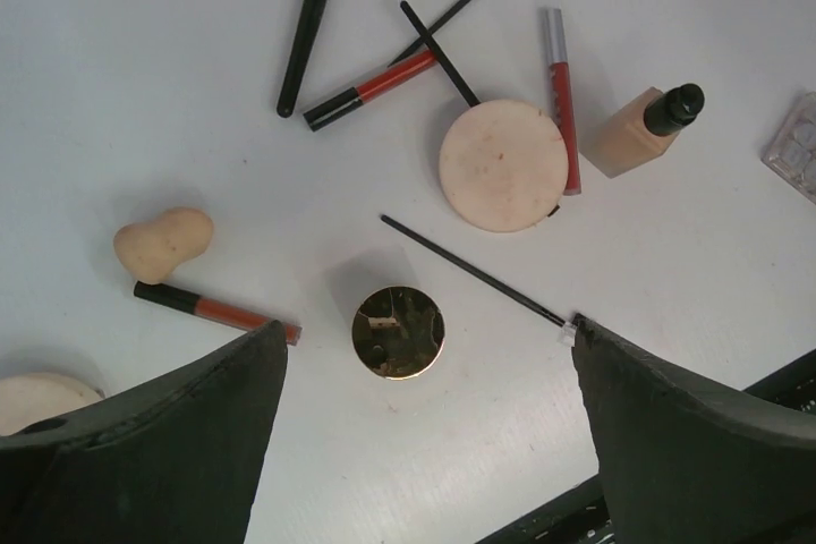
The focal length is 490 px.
A person stands opposite the camera, facing it. Is 'reach left from the small beige bottle at (637, 135)' the right advice for getting the red lip tube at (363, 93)?
no
In a swap of the red lip tube and the round compact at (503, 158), is the red lip tube's trip across the image toward the left or right?
right
